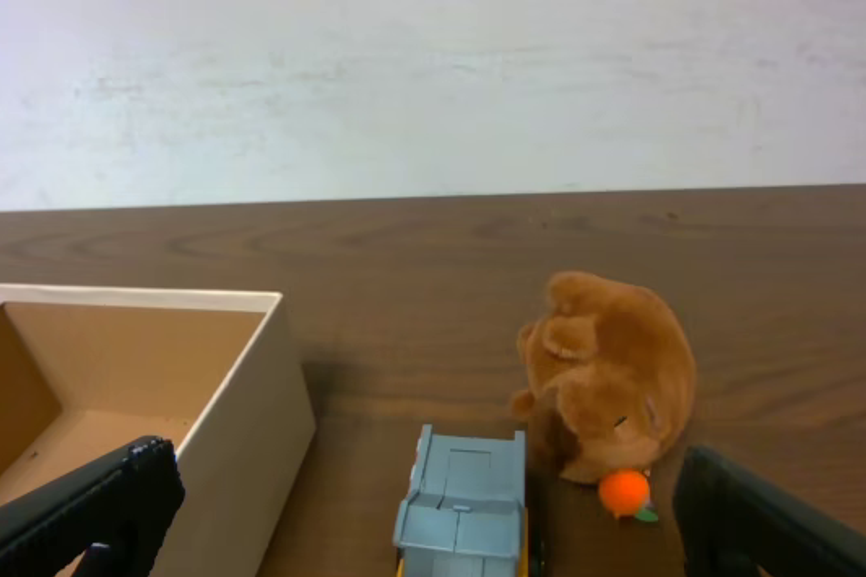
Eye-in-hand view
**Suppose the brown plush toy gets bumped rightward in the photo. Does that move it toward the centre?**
No

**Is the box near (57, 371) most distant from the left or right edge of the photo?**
Right

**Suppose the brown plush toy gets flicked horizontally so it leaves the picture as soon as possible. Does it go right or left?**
Right

